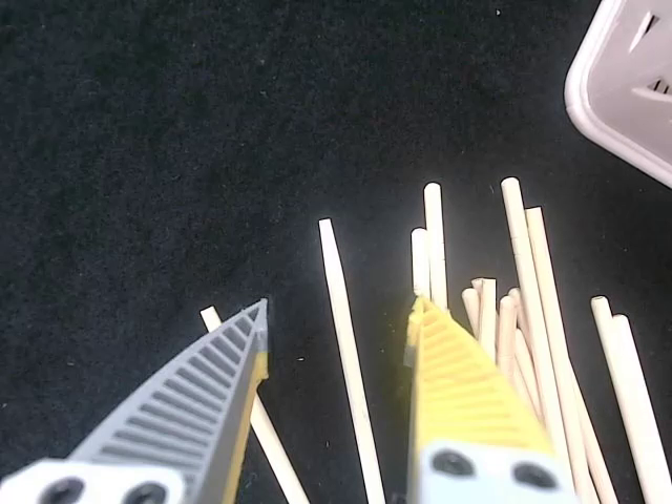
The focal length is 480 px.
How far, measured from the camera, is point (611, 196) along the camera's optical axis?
0.582 ft

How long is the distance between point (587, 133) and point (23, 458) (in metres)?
0.216

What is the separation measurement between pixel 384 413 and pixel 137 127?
12.6cm

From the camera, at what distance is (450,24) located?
0.559ft

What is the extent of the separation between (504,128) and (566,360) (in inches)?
3.33

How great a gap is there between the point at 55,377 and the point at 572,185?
18.8 centimetres

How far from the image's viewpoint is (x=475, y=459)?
0.247 feet

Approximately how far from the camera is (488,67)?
0.564 ft

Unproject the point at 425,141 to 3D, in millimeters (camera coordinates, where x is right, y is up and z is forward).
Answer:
(36, 37, 168)

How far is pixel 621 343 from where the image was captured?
0.574 feet

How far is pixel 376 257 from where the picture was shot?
0.165 meters

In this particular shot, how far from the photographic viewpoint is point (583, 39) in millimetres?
175

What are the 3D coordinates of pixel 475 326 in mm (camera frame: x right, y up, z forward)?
(53, -28, 168)

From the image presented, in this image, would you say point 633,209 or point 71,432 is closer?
point 71,432

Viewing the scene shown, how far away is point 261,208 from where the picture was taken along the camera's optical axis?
160 millimetres

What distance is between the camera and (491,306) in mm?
167

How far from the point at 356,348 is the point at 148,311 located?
0.070 m

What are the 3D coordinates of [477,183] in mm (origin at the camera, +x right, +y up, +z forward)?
(55, 22, 170)

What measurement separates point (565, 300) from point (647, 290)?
0.037 m
